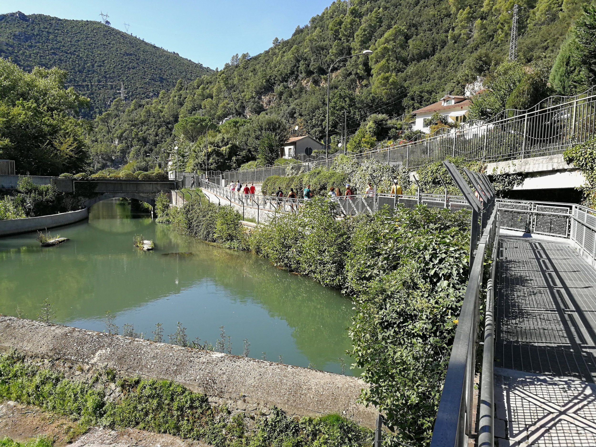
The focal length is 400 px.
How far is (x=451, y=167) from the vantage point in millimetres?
4176

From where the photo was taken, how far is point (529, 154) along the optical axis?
13438 mm

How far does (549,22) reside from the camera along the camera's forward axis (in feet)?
221

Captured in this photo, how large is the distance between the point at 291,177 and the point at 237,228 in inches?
263

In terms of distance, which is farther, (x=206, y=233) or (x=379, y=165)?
(x=206, y=233)

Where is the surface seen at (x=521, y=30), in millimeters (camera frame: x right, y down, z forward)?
(42140, -36377, 75625)

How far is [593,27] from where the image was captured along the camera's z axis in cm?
2116

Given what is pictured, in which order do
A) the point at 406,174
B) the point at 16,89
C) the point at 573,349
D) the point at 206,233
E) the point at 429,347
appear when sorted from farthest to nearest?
the point at 16,89 → the point at 206,233 → the point at 406,174 → the point at 429,347 → the point at 573,349

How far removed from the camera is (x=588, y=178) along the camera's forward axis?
10.6 m

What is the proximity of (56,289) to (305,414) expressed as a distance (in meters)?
14.5

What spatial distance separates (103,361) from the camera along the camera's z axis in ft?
23.1

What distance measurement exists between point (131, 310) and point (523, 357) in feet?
41.6

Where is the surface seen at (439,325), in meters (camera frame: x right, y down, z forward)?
(1.82, 1.31, 5.18)

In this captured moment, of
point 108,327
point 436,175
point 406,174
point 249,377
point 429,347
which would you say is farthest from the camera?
point 406,174

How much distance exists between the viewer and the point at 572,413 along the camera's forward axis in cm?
293

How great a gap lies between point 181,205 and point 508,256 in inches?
1409

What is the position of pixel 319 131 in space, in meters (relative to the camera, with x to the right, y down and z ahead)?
(4.00, -17.32, 75.44)

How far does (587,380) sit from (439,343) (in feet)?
5.00

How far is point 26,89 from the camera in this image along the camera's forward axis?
46.1 meters

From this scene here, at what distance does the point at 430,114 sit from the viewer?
195 feet

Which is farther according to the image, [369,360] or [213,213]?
[213,213]

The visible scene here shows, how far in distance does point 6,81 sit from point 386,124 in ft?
158

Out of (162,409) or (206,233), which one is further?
(206,233)
